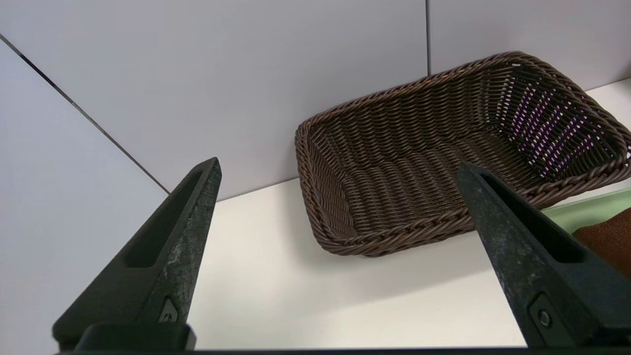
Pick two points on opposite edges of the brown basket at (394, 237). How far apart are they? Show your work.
Actual size ≈ 30.2 cm
Edges: (303, 199), (600, 106)
Apparent size = √((600 - 303)² + (199 - 106)²) = 311 px
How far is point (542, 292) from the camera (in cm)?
7.4
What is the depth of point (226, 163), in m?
0.46
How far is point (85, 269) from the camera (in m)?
0.31
